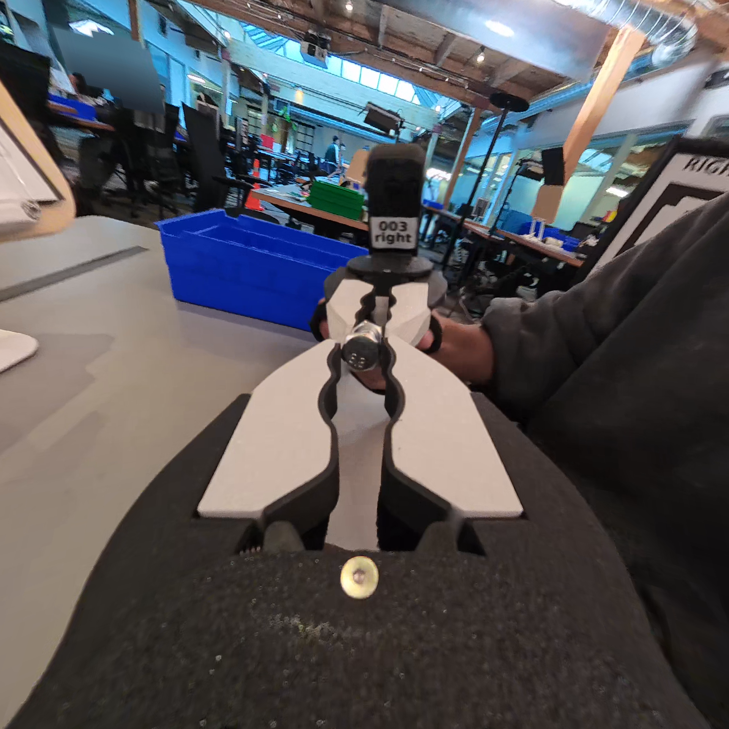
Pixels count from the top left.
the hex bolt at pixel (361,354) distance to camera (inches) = 5
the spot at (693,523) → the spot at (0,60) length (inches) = 128
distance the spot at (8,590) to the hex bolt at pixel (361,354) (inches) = 8
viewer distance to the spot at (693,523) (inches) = 10
